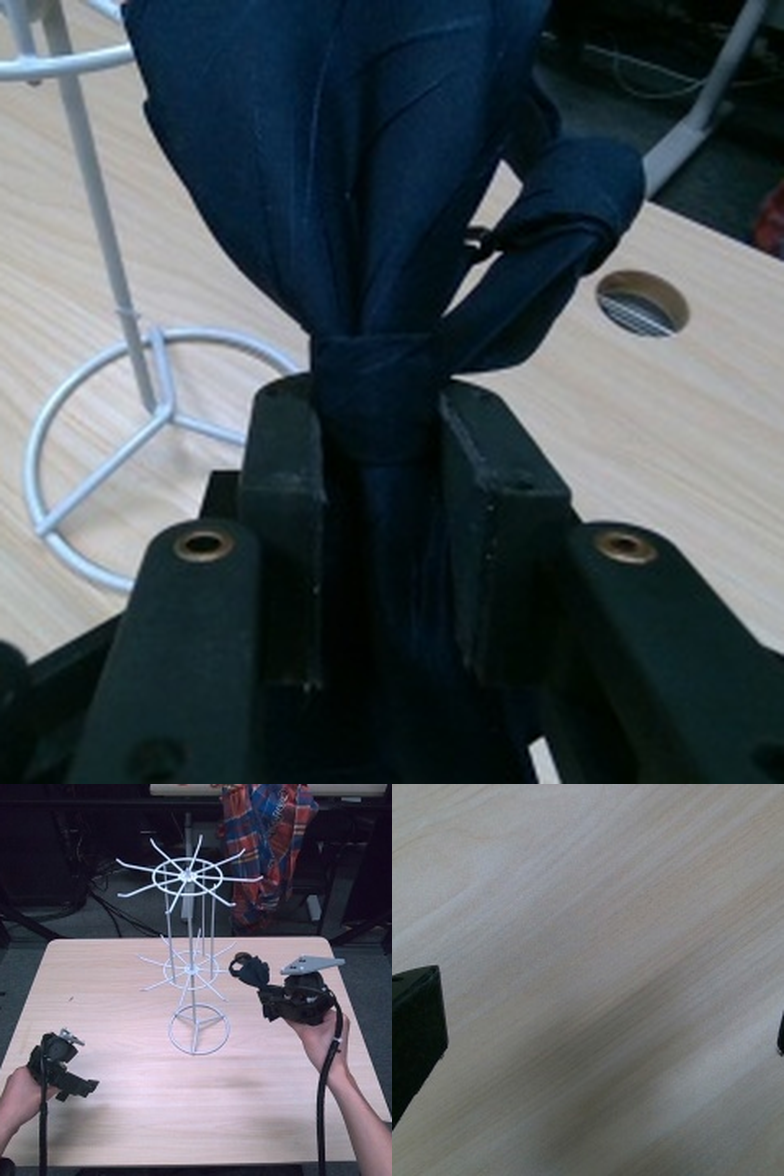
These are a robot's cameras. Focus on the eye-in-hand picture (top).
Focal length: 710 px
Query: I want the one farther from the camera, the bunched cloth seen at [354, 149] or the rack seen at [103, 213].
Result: That would be the rack.
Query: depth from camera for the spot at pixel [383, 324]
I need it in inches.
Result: 3.7in, roughly.
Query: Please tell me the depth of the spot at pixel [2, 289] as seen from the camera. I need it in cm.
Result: The camera is 35.5cm from the spot at pixel [2, 289].
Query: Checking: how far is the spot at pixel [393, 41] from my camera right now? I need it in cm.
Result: The camera is 8.6cm from the spot at pixel [393, 41].
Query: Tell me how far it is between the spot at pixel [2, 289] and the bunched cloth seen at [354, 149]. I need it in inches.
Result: Around 13.2in, point to point.
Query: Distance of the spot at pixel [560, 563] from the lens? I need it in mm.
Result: It's roughly 77mm from the lens.
